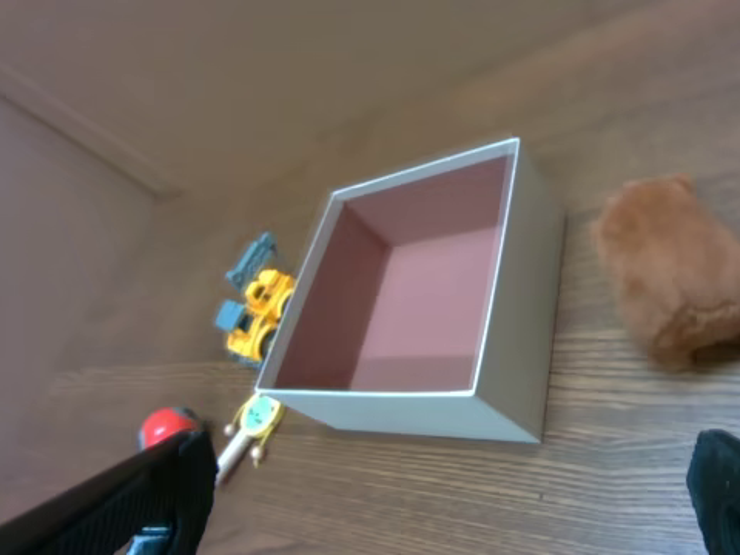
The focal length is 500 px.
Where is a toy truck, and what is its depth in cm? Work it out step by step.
Pixel: (250, 318)
Endpoints: (230, 354), (275, 246)
Size in pixels = sqrt((275 - 230)^2 + (354 - 246)^2) = 117 px
Actual size: about 12.0 cm
Depth = focal length * actual size / size in pixels = 500 * 12.0 / 117 = 51.3 cm
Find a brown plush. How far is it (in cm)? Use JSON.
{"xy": [699, 293], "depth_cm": 25.2}
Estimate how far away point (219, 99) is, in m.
0.746
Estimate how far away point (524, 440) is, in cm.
32.8
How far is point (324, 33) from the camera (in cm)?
61.5
